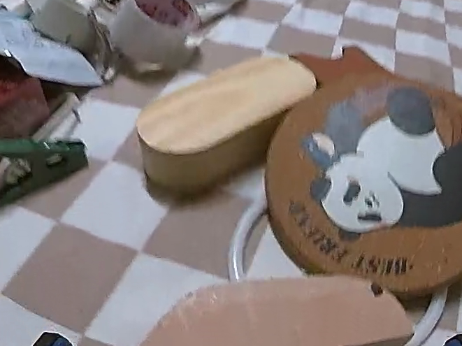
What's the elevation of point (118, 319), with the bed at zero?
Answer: It's 0.000 metres up.
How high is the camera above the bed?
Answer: The camera is at 0.130 metres.
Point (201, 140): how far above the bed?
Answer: It's 0.021 metres up.
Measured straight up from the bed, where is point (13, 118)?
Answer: Its height is 0.022 metres.
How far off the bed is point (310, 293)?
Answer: It's 0.017 metres up.
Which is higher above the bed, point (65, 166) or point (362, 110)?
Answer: It's point (362, 110).
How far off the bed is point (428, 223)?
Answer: It's 0.015 metres up.
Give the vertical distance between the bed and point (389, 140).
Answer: Its height is 0.023 metres.
